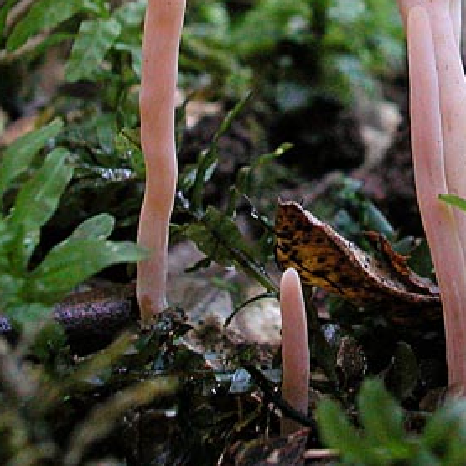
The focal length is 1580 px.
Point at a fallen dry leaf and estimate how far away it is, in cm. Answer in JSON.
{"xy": [352, 269], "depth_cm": 15.8}
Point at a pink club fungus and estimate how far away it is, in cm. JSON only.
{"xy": [440, 61], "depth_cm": 15.5}
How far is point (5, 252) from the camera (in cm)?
13.8
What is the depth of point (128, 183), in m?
0.17
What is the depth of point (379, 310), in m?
0.16
